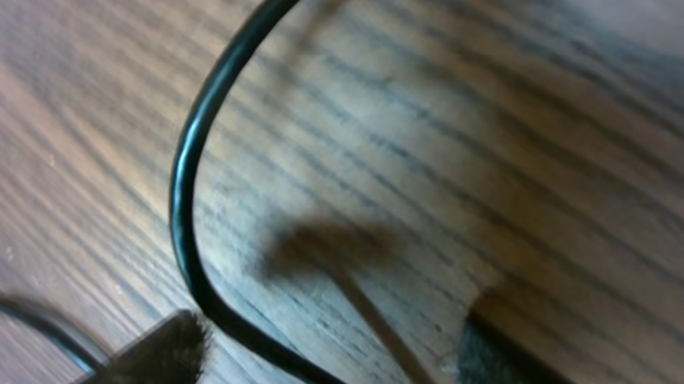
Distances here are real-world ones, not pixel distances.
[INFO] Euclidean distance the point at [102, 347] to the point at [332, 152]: 11.6 centimeters.
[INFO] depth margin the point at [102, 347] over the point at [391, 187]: 4.6 centimeters.
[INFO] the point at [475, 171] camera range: 8.6 centimeters.
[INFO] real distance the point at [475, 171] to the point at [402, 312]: 4.1 centimeters.
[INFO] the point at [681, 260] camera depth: 8.0 centimeters.
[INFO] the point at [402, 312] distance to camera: 10.1 centimeters.
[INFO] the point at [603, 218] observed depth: 8.2 centimeters.
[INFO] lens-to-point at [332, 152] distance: 9.4 centimeters.
